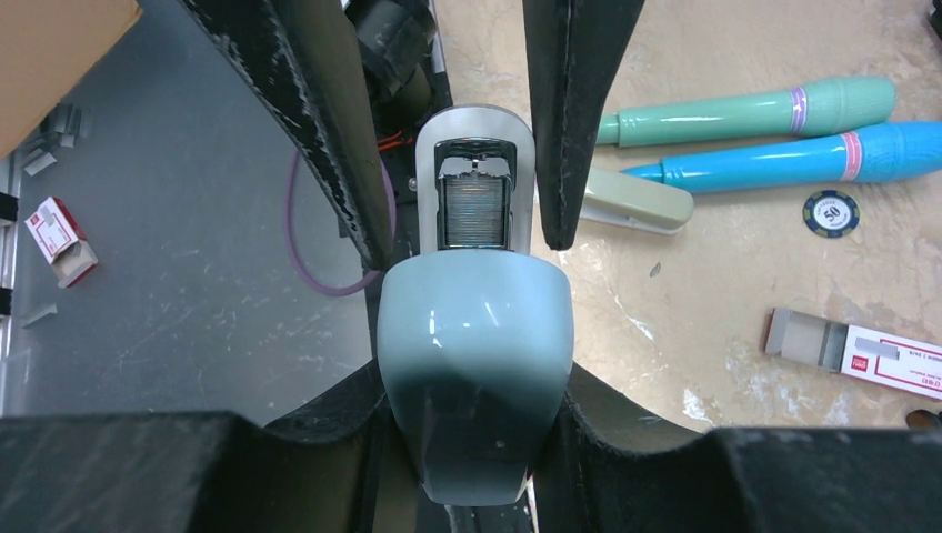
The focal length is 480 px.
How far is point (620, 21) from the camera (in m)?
0.081
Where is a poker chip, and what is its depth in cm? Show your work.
Position in the image: (831, 213)
Opposite edges: (830, 190), (830, 238)
Apparent size = 238 - 190 = 48 px
Real size ≈ 3.9 cm
Distance from the camera = focal length × real size / apparent size = 480 × 3.9 / 48 = 39.0 cm
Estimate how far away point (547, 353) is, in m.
0.064
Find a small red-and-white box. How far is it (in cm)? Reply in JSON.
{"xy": [878, 355], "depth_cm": 34.3}
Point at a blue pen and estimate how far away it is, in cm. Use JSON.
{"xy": [778, 156], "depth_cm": 36.9}
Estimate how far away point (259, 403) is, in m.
0.433
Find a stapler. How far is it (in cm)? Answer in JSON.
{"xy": [472, 333], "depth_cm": 6.2}
